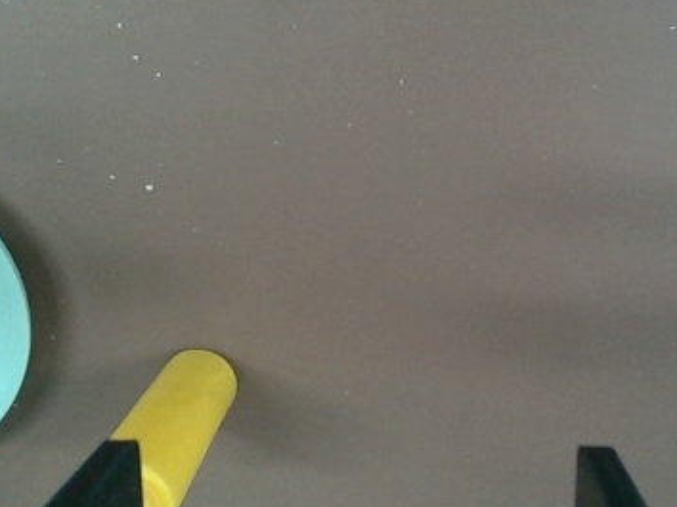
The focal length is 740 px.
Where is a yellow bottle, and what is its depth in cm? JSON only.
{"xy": [174, 435], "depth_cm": 37.5}
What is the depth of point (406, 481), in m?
0.48
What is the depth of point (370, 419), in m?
0.47
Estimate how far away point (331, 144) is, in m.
0.44
